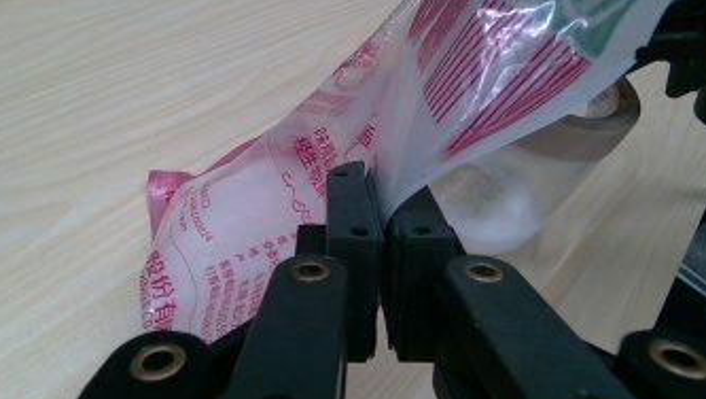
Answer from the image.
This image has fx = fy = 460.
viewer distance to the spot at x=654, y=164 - 13.5 inches
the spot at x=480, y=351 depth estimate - 2.4 inches
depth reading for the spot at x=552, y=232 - 10.7 inches
